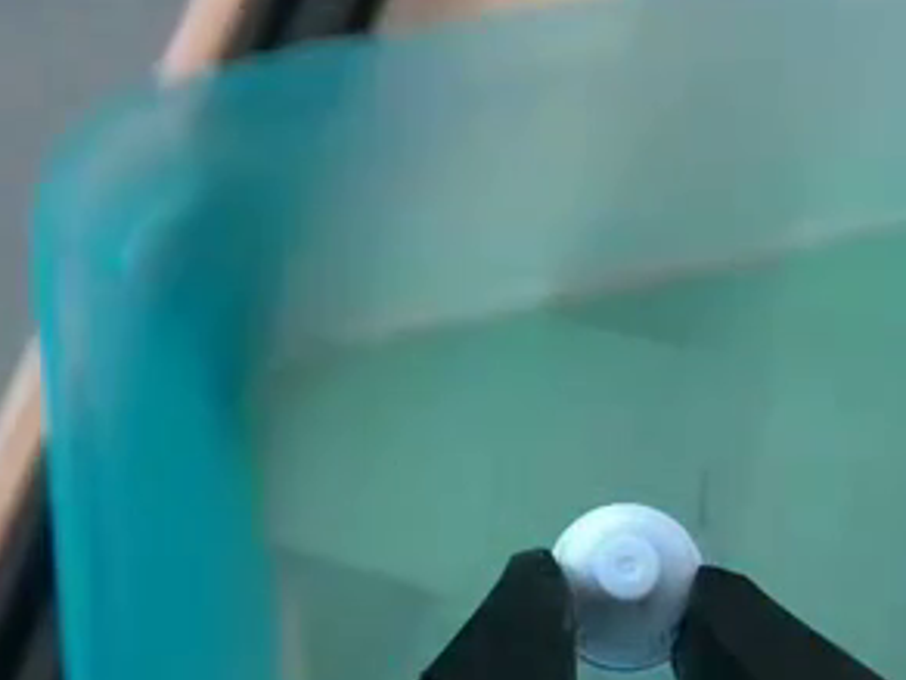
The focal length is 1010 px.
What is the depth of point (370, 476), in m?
0.18
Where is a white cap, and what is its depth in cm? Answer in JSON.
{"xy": [631, 557], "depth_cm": 10.1}
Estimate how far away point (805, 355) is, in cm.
18.5
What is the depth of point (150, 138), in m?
0.13
